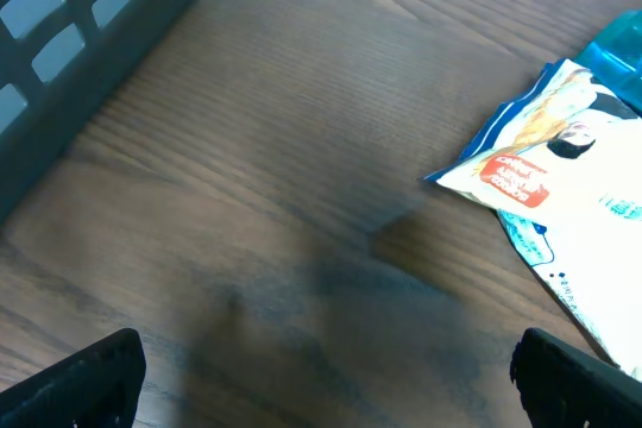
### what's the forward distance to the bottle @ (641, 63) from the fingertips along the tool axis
16.4 cm

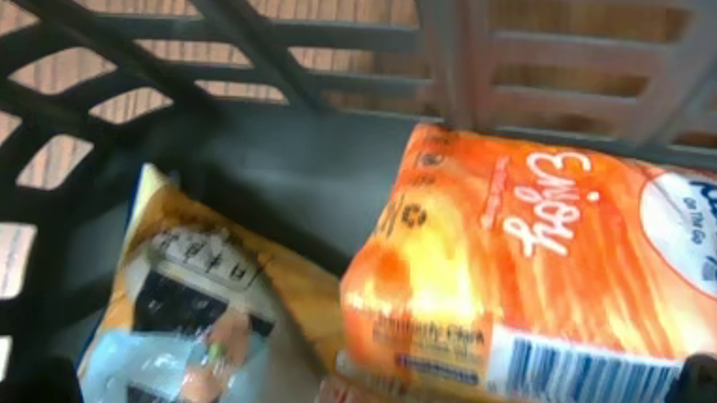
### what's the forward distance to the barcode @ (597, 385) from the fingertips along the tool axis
0.7 cm

